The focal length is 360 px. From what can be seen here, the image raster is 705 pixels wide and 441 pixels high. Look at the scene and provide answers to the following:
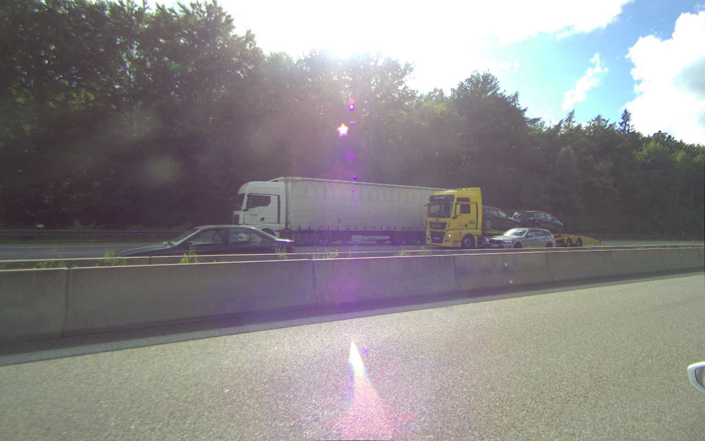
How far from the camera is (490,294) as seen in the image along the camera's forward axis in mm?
7681

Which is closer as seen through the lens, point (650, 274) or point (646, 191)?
point (650, 274)

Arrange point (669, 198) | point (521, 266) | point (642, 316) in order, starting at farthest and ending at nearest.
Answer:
point (669, 198) → point (521, 266) → point (642, 316)

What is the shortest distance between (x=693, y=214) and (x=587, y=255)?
3599 inches

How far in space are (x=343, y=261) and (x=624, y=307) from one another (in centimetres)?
536

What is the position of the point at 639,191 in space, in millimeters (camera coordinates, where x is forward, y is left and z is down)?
(67983, -53355, -5767)

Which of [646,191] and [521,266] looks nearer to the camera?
[521,266]

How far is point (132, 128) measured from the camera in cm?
3595

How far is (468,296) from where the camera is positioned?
7.44 meters

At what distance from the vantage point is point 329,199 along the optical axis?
22.6 meters

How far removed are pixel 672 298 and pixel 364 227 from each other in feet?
57.3

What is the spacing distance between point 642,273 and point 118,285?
46.3 feet

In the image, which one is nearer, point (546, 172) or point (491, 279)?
point (491, 279)

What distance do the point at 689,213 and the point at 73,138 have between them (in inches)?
4179

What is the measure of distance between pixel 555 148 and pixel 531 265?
6889 centimetres

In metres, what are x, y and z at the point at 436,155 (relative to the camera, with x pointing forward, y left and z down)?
(50.36, -11.28, -9.10)

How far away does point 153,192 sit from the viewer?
113ft

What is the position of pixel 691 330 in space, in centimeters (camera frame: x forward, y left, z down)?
(528, -491, 151)

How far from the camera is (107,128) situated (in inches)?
1099

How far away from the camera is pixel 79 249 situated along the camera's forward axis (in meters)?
15.5

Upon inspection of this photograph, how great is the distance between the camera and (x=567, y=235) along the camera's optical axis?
27652 millimetres

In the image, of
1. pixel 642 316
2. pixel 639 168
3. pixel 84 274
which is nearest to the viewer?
pixel 84 274

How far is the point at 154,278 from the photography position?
17.2 feet
